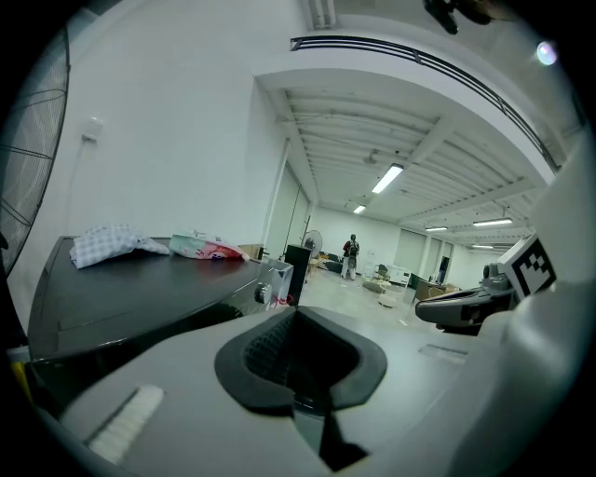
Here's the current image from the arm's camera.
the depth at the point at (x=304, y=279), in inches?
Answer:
85.2
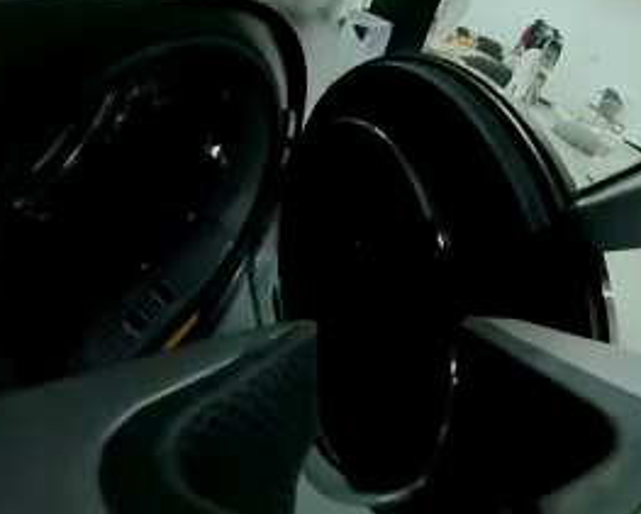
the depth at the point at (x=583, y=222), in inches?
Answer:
5.5
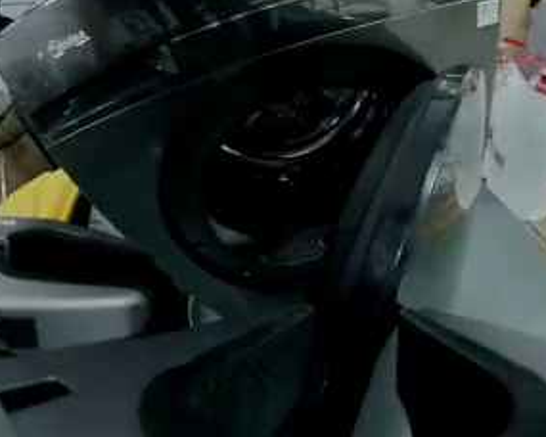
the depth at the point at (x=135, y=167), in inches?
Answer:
13.3
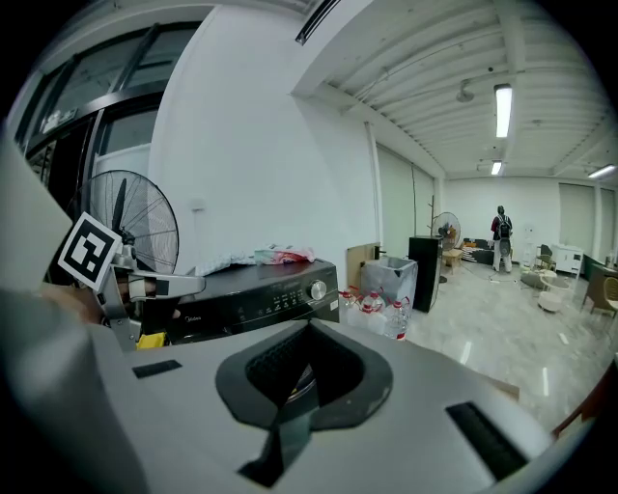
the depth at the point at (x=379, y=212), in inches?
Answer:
68.4
